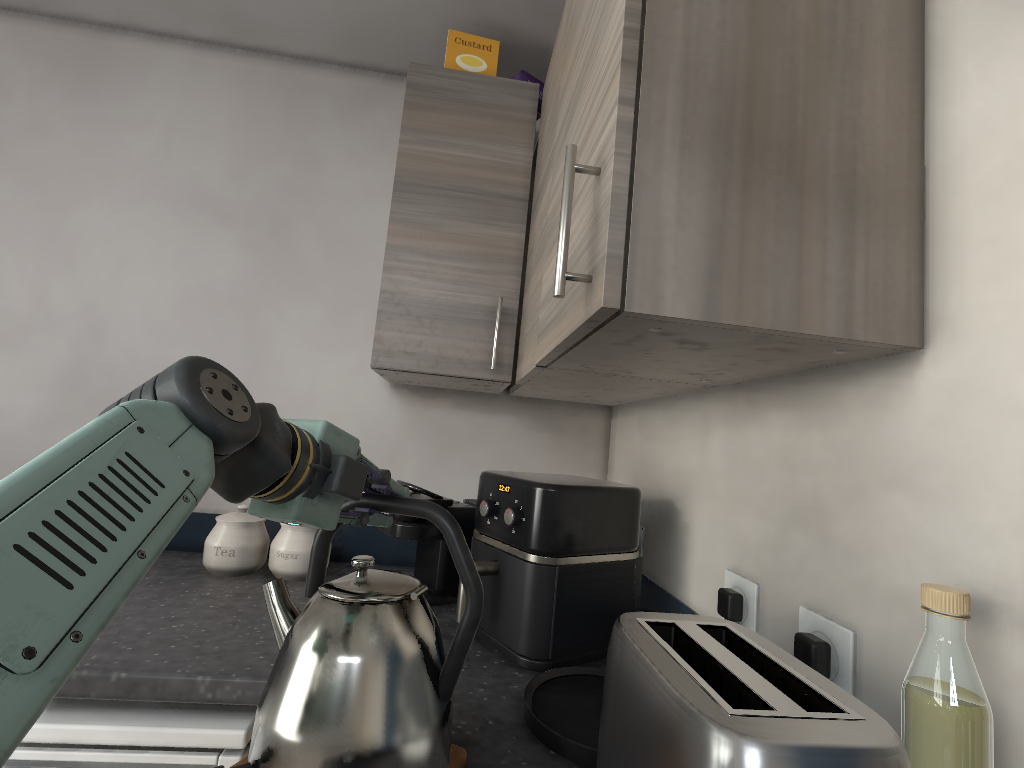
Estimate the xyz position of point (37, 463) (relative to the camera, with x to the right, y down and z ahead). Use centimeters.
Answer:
(-18.8, 3.1, 19.7)

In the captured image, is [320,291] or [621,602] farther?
[320,291]

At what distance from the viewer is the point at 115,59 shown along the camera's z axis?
4.569 ft

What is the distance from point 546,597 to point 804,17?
81.7 centimetres

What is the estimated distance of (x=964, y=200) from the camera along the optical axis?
462mm

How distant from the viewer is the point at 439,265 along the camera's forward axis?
111.1cm

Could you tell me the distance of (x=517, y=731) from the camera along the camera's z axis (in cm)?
63.0

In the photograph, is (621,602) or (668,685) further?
(621,602)

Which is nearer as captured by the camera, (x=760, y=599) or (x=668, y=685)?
(x=668, y=685)

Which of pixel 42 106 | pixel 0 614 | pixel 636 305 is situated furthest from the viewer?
pixel 42 106

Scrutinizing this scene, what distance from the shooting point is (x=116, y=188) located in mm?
1358

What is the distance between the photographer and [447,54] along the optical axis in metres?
1.180

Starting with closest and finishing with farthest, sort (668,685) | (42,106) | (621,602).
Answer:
1. (668,685)
2. (621,602)
3. (42,106)

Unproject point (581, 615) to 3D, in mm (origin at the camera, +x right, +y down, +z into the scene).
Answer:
(117, 391, 840)

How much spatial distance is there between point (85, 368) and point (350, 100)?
1.030m

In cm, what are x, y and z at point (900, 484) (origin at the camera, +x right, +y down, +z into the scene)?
(38.8, 10.0, 49.7)

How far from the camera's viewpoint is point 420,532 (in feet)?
3.425

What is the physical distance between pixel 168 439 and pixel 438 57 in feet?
4.825

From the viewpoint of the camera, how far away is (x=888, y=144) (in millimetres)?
503

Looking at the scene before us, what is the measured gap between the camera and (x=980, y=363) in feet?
1.418

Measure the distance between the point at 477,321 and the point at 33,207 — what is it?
4.152ft

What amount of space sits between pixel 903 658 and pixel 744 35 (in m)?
0.626

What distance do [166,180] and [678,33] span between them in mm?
1443
